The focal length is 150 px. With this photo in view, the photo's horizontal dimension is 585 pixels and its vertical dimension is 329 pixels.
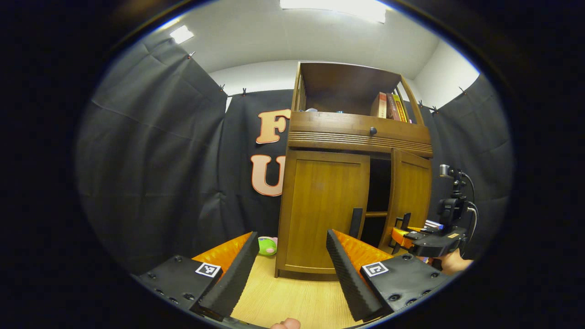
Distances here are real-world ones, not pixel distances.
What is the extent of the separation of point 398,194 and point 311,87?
864mm

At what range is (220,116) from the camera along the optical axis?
1.060 m

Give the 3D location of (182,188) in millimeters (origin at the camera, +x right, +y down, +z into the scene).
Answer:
(-611, 139, 644)

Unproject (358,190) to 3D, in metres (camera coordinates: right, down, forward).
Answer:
(0.212, 0.087, 0.424)

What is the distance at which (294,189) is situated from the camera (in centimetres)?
46.1

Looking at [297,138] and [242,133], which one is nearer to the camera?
[297,138]

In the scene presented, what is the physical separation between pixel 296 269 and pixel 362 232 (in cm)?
29.8

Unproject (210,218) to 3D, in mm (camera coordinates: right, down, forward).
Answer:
(-572, 413, 850)

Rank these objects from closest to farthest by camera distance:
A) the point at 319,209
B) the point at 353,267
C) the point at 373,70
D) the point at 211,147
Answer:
the point at 353,267
the point at 319,209
the point at 373,70
the point at 211,147

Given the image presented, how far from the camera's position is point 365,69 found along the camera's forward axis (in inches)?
22.23

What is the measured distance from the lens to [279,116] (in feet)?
3.475

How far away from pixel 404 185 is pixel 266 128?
976mm

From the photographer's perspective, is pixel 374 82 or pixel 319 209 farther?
pixel 374 82

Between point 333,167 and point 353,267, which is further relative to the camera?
point 333,167

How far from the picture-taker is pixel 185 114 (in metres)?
0.647

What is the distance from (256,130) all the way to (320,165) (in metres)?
0.789

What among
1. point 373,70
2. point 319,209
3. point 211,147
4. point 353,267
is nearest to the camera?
point 353,267

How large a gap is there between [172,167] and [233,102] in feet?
3.067

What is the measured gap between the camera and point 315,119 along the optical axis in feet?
1.582

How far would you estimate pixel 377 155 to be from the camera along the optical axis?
17.01 inches

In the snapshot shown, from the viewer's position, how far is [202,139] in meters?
0.843

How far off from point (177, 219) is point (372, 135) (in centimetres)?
101.8

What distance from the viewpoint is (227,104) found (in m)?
1.193
